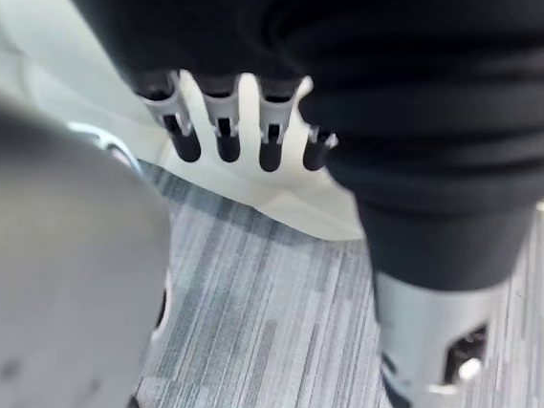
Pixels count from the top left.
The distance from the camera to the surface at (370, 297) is 73.6 cm.
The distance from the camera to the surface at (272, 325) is 60.9 cm.
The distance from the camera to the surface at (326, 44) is 7.3 cm.
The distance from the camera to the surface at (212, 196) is 60.9 cm.
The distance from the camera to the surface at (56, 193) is 11.1 cm.
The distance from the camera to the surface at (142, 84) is 12.7 cm.
